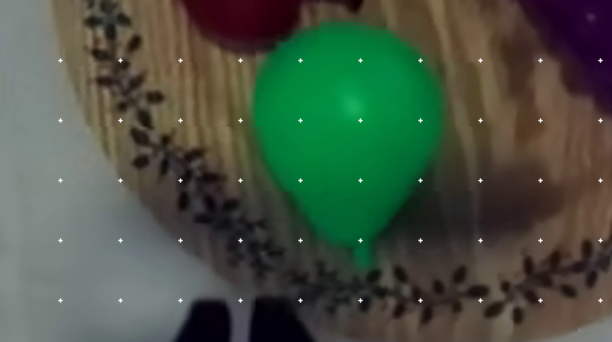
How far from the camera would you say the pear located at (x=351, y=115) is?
26.1cm
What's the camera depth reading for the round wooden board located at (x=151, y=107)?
32.0cm
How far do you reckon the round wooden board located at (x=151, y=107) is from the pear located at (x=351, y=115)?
9.9cm
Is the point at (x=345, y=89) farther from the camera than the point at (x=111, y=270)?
no
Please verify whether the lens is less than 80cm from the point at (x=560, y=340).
yes
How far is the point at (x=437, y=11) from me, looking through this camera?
31.1cm
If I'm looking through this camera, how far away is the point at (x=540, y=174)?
31.6cm
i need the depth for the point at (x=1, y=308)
35.6cm
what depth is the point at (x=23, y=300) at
35.3cm
